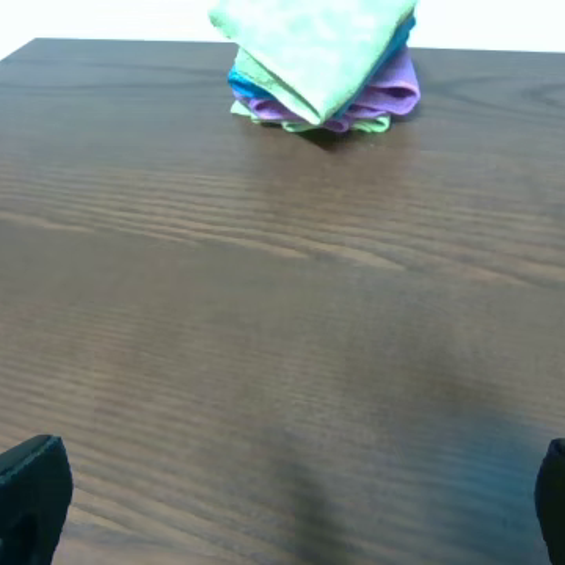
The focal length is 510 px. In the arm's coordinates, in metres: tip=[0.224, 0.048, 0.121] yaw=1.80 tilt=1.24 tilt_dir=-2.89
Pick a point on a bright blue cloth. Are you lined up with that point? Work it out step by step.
Bright blue cloth: at (244, 87)
Where the gripper would land if it went straight down: below the image
Error right in the image ≈ -0.054 m
Error up in the image ≈ 0.374 m
Image right, in the arm's axes = (cos(yaw), sin(yaw)) = (cos(1.80), sin(1.80)) = (-0.227, 0.974)
Image up, in the arm's axes = (-sin(yaw), cos(yaw)) = (-0.974, -0.227)
Move = error right × image right + error up × image up = -0.054 × (-0.227, 0.974) + 0.374 × (-0.974, -0.227) = (-0.352, -0.137) m
Goal = tip + move = (0.224, 0.048) + (-0.352, -0.137) = (-0.128, -0.089) m
Length of the move = √((-0.352)² + (-0.137)²) = 0.378 m
Lined up (within 0.02 m)? 0.378 ≥ 0.02, so no
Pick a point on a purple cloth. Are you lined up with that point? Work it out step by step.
Purple cloth: at (391, 94)
Where the gripper would land if it went straight down: below the image
Error right in the image ≈ 0.069 m
Error up in the image ≈ 0.370 m
Image right, in the arm's axes = (cos(yaw), sin(yaw)) = (cos(1.80), sin(1.80)) = (-0.227, 0.974)
Image up, in the arm's axes = (-sin(yaw), cos(yaw)) = (-0.974, -0.227)
Move = error right × image right + error up × image up = 0.069 × (-0.227, 0.974) + 0.370 × (-0.974, -0.227) = (-0.376, -0.017) m
Goal = tip + move = (0.224, 0.048) + (-0.376, -0.017) = (-0.152, 0.031) m
Length of the move = √((-0.376)² + (-0.017)²) = 0.376 m
Lined up (within 0.02 m)? 0.376 ≥ 0.02, so no
